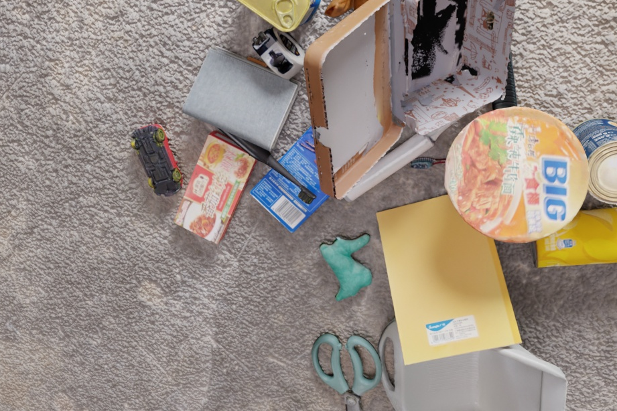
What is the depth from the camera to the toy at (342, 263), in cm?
87.2
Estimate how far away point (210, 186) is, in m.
0.869
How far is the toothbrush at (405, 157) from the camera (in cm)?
80.4
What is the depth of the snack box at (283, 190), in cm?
84.4
